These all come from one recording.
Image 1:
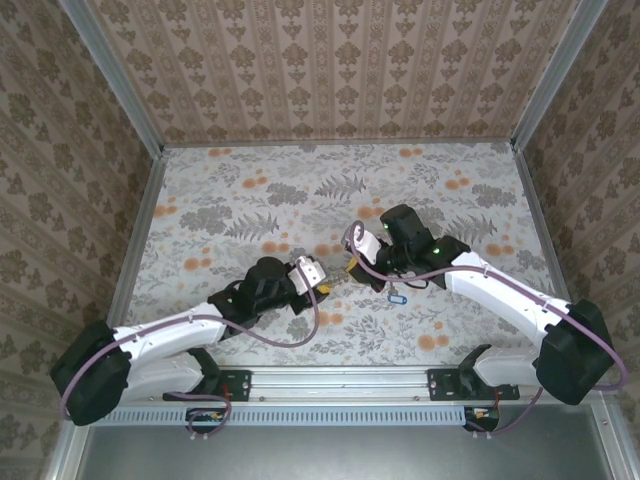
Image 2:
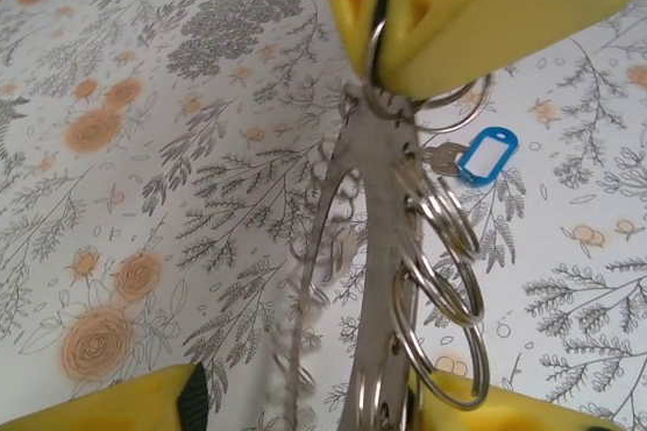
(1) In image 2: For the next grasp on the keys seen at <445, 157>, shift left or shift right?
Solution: right
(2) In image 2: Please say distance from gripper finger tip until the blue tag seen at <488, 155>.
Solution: 0.216 meters
